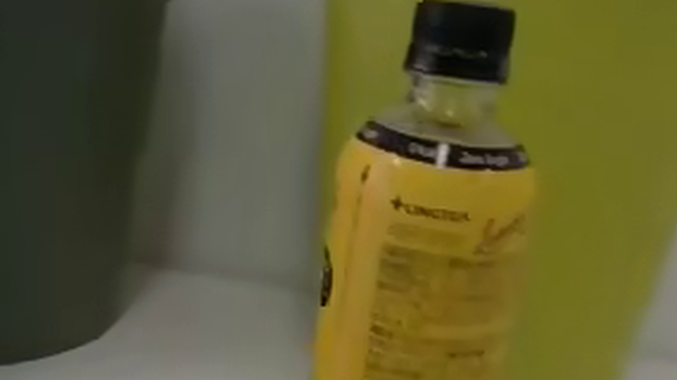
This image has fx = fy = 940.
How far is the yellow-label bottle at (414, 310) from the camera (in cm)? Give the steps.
Real size ≈ 5.9 cm
Endpoints: (320, 296), (508, 325)
Size in the image = √((508 − 320)² + (325 − 296)²) = 190 px
Distance from the camera = focal length × real size / size in the image = 940 × 5.9 / 190 = 29.2 cm
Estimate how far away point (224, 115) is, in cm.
57.5
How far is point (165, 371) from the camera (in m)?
0.484
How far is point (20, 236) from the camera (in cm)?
44.1
